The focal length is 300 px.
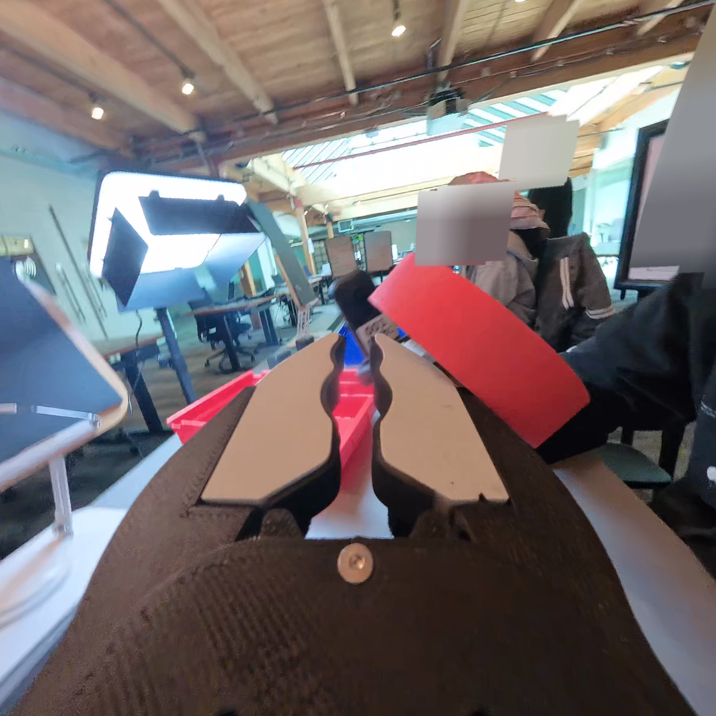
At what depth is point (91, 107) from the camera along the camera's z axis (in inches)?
153.69

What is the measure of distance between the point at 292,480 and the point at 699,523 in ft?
1.409

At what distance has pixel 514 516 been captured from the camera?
0.199ft

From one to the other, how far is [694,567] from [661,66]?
6635mm

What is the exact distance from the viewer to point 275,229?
123.9cm

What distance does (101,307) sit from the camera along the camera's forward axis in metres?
4.699

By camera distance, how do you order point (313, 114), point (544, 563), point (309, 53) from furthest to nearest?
point (313, 114) > point (309, 53) > point (544, 563)

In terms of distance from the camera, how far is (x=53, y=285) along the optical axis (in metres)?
4.102

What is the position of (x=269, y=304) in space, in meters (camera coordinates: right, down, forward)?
(-1.131, -0.682, 3.853)

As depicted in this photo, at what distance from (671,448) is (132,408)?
3.605 metres

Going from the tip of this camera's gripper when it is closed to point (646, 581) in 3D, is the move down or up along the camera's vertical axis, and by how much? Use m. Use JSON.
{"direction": "down", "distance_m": 0.203}

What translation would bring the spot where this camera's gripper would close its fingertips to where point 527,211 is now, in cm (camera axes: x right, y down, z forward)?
(55.5, -47.1, 84.2)

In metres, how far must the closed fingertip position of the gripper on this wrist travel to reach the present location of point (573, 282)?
1.118

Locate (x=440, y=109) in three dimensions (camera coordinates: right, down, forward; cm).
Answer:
(105.8, -318.5, 384.9)

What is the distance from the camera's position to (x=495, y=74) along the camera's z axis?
13.198 feet

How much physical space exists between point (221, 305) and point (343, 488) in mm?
3469

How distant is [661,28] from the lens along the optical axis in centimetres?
366.9

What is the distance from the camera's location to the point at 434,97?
3.911 m

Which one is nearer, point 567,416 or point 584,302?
point 567,416

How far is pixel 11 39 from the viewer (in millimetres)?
2760

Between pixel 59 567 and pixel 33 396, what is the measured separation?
8.08 inches

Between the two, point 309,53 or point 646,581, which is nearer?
point 646,581

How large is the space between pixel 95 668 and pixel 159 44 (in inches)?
191.51

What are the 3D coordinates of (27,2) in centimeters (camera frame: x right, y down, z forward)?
(-267.8, -287.7, 243.0)

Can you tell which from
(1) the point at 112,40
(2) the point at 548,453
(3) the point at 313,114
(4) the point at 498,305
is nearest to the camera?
(4) the point at 498,305

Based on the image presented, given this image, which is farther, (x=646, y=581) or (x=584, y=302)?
(x=584, y=302)

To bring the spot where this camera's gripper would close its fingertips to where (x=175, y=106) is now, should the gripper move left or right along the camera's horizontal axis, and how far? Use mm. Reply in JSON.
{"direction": "left", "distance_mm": 2473}
